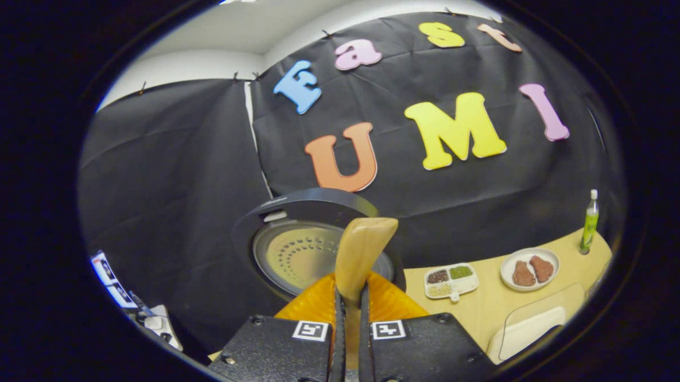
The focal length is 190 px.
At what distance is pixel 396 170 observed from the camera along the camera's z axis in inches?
26.79

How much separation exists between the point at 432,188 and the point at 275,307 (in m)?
1.081

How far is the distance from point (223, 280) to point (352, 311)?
0.961m

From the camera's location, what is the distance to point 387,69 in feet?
2.082

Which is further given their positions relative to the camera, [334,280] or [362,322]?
[334,280]

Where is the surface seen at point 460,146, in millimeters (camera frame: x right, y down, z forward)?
(456, -200, 572)

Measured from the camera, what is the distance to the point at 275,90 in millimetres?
871

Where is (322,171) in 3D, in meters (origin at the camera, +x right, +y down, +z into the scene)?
(-0.078, -0.099, 0.797)

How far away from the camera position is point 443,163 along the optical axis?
608mm

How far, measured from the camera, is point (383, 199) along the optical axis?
0.706 m

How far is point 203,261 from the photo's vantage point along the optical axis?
2.164 feet

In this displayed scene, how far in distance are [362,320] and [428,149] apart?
694mm

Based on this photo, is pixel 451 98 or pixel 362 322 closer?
pixel 362 322

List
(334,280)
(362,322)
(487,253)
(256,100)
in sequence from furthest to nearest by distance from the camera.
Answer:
1. (256,100)
2. (487,253)
3. (334,280)
4. (362,322)

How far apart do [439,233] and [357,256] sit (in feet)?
2.166

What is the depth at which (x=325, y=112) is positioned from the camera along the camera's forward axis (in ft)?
2.546

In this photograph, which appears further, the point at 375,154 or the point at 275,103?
the point at 275,103

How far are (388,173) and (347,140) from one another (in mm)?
233

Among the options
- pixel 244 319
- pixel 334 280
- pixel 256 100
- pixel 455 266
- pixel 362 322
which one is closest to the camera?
pixel 362 322

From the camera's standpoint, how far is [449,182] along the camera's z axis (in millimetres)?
603

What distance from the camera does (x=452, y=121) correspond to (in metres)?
0.573

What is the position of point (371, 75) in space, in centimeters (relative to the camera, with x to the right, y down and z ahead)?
(13.5, -59.5, 66.9)

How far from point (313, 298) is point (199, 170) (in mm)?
1043
